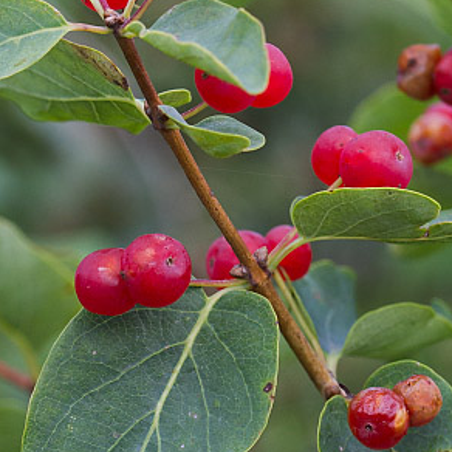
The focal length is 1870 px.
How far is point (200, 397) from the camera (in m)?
0.219
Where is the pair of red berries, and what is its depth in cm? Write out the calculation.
Pixel: (133, 276)
Endpoints: (76, 291), (191, 260)
Apparent size = sqrt((191 - 76)^2 + (291 - 260)^2) = 119 px
Physical size: about 1.4 cm
Depth = focal length * physical size / apparent size = 1870 * 1.4 / 119 = 22.0 cm
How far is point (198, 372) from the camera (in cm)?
22.1
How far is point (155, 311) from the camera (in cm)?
22.6
